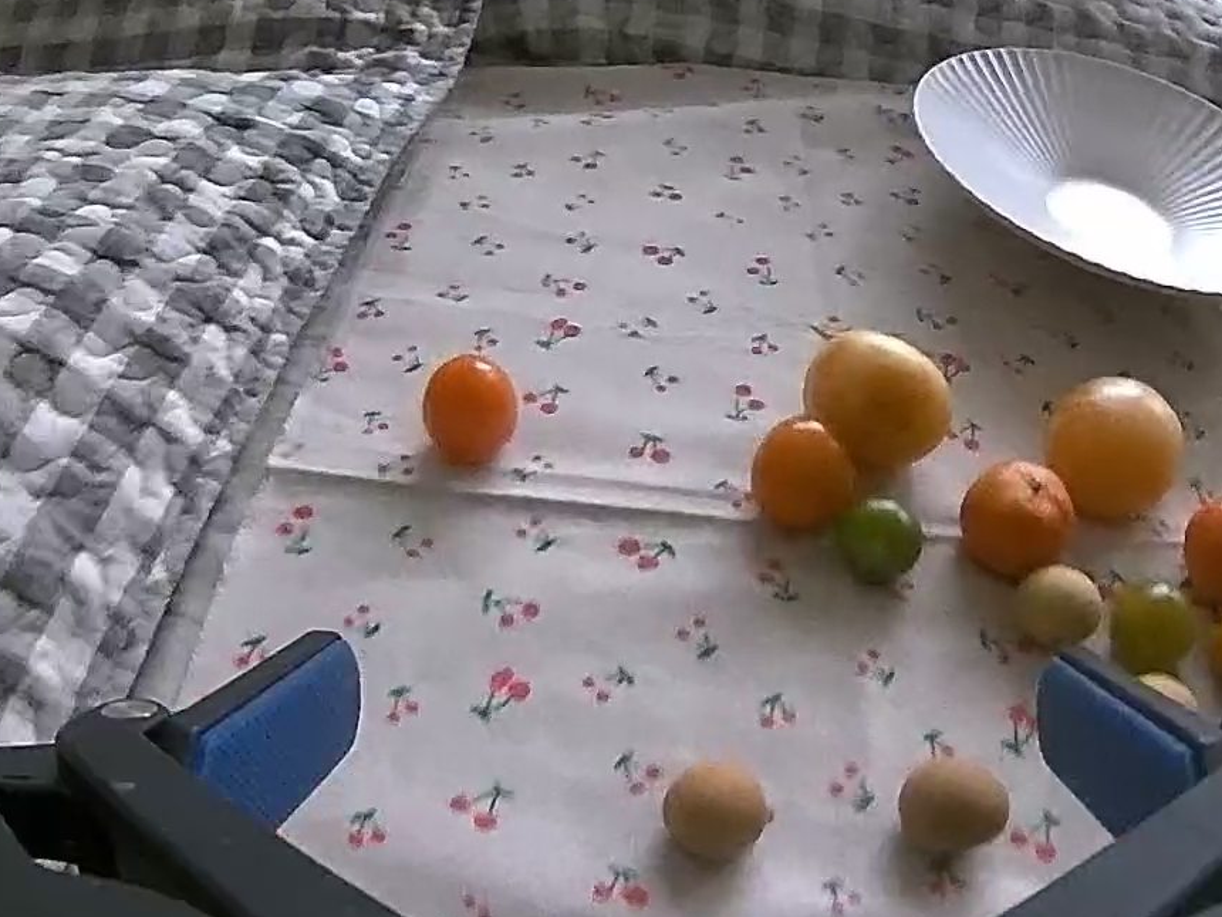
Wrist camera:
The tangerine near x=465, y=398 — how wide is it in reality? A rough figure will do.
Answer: 31 millimetres
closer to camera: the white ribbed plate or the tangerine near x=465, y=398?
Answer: The tangerine
